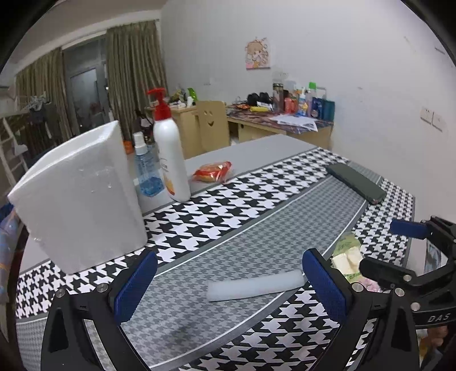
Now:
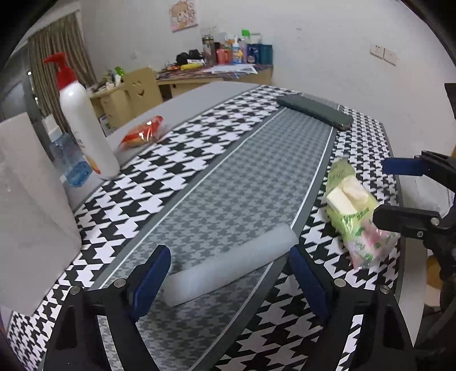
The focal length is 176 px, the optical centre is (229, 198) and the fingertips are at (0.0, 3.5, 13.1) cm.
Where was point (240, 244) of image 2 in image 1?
[265, 275]
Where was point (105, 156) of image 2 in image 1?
[181, 183]
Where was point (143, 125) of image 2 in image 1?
[214, 166]
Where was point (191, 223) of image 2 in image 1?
[238, 253]
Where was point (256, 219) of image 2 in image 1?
[281, 263]
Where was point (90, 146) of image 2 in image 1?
[173, 173]
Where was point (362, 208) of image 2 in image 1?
[356, 271]
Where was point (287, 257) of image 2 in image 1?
[294, 292]
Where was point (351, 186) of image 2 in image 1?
[353, 254]
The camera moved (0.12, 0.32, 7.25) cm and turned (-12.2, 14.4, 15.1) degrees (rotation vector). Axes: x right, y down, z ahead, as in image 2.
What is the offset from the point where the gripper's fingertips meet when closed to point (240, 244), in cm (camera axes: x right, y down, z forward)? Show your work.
Match in image 1: (265, 275)
Lens distortion: too large to triangulate
Depth ≈ 13.8 cm
Right of the camera = (x − centre x) × depth ÷ focal length = (240 − 229) × 13.8 ÷ 176 = 0.9 cm
Down from the camera = (y − centre y) × depth ÷ focal length = (244 − 198) × 13.8 ÷ 176 = 3.6 cm
From the fingertips = (right, down, depth) − fingertips = (0.9, 3.6, 13.8) − (0.0, 3.5, 13.1) = (0.9, 0.1, 0.7) cm
Between the fingers? maybe
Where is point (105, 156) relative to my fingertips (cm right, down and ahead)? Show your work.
Match in image 1: (181, 183)
Lens distortion: too large to triangulate
Depth ≈ 18.3 cm
Right of the camera ≈ -16.1 cm
Down from the camera ≈ -5.6 cm
From the fingertips = (right, down, depth) − fingertips = (-16.1, -5.6, 18.3) − (0.0, 3.5, 13.1) = (-16.1, -9.1, 5.2) cm
Between the fingers? no
